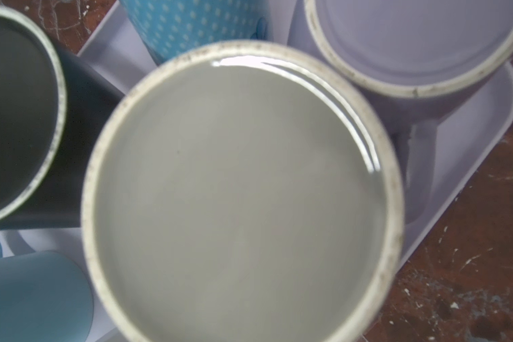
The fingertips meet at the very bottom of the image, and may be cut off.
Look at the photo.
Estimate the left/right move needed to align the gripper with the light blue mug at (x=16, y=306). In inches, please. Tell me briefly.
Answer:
From here, 5.3 inches left.
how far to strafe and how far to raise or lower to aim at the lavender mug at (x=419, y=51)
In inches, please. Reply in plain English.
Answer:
2.3 inches right and 3.8 inches up to line up with the lavender mug at (x=419, y=51).
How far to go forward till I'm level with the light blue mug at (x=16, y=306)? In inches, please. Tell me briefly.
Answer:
Roughly 1.2 inches.
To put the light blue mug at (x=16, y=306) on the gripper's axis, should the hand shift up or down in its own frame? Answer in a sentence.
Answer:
For pointing at the light blue mug at (x=16, y=306), the required vertical shift in the gripper frame is down.
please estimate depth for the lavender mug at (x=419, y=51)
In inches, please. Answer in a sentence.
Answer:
I'd say 3.0 inches.
